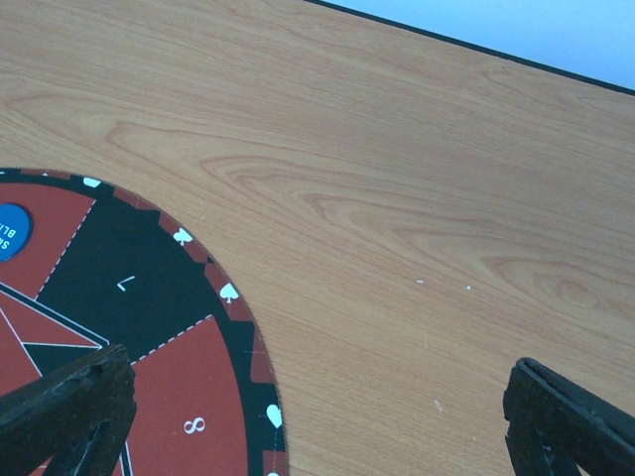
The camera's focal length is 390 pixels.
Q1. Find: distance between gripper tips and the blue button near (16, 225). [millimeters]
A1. 322mm.

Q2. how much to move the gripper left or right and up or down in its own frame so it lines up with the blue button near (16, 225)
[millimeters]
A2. 244mm to the left, 61mm down.

